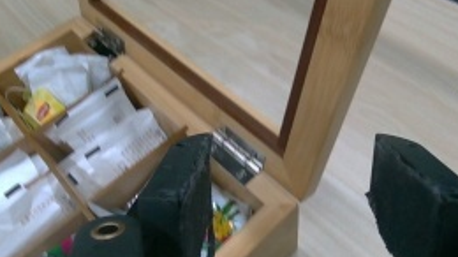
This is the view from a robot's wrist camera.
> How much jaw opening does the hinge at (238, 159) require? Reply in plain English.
roughly 0.018m
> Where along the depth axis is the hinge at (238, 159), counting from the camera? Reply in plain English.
Its depth is about 0.213m.
